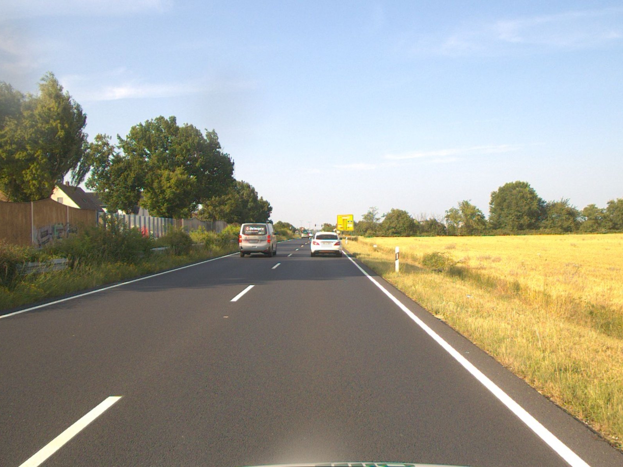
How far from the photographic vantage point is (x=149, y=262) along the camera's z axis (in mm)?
22692

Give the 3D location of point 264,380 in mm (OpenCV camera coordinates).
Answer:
(-492, 1477, 6672)

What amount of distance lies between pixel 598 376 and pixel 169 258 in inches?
832

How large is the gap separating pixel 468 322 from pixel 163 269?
639 inches

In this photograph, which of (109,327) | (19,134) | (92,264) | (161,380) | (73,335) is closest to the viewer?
(161,380)

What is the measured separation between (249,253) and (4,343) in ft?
85.1

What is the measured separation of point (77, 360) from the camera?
7564mm

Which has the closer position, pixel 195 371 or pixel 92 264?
pixel 195 371

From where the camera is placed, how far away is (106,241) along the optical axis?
20815 millimetres

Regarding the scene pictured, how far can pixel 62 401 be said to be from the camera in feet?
18.8

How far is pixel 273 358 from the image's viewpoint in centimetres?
774

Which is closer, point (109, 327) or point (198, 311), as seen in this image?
point (109, 327)

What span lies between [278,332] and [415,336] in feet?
6.84

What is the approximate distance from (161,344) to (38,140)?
149 ft

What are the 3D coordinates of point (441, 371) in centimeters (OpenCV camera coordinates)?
(146, 147, 701)

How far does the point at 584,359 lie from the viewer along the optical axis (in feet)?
24.9

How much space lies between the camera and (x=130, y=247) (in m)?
22.6

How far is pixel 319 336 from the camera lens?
935 centimetres

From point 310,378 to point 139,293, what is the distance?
9575mm

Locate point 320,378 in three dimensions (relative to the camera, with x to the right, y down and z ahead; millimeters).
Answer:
(97, 1487, 6789)

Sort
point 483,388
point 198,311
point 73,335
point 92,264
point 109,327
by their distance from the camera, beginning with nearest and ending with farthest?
1. point 483,388
2. point 73,335
3. point 109,327
4. point 198,311
5. point 92,264

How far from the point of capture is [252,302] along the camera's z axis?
1356cm

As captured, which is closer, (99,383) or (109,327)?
(99,383)
